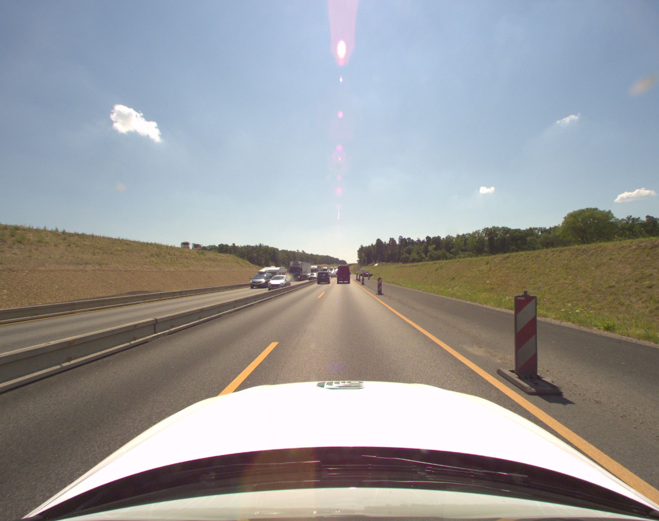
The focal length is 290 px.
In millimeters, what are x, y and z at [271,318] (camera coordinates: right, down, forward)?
(-2062, 2035, 10114)

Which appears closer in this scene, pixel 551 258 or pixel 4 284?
pixel 4 284

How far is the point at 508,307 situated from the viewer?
12.9 m

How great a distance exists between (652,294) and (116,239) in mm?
91274

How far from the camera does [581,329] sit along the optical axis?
25.2 ft

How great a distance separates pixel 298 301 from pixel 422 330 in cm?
952

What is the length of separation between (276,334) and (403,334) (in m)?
3.18

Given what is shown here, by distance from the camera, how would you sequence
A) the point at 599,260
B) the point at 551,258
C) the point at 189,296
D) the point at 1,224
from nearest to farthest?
the point at 599,260 < the point at 551,258 < the point at 189,296 < the point at 1,224

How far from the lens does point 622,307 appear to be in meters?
10.1

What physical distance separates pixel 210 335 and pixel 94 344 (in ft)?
7.98

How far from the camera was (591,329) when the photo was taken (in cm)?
757

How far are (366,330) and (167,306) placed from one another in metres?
11.9

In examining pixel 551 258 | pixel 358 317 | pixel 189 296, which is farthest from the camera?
pixel 189 296

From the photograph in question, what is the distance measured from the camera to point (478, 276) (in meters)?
23.7

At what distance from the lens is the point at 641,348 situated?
5.51m

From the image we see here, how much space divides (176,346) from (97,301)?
10799 mm

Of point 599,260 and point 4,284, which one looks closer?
point 4,284

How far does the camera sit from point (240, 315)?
11216 millimetres

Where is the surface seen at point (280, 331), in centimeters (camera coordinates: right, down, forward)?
(-133, 191, 775)

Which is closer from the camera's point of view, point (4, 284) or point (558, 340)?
point (4, 284)

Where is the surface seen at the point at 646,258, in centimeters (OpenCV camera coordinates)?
(1321, -6, 1164)

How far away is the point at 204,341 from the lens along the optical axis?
265 inches

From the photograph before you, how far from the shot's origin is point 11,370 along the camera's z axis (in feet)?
13.3
